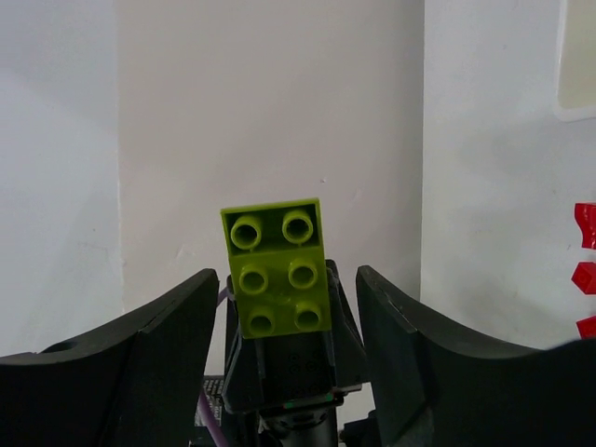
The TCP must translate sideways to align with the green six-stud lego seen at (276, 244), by 0.3 cm to the left.
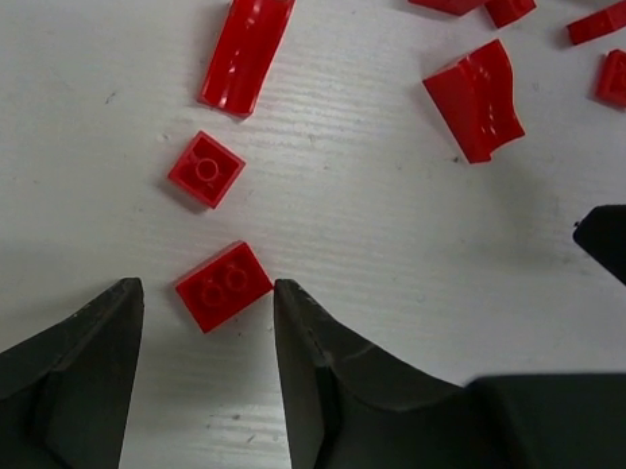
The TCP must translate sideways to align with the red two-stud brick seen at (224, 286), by 0.3 cm to the right.
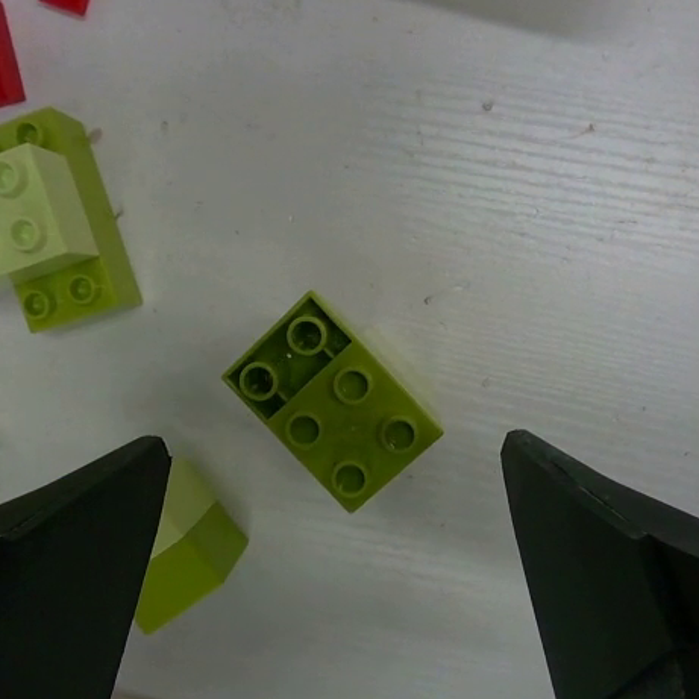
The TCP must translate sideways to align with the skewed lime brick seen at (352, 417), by 0.5 cm to the right.
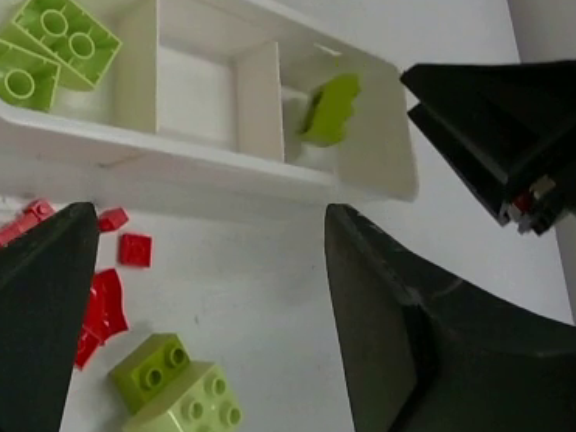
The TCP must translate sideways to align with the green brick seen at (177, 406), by 2.2 cm to the left.
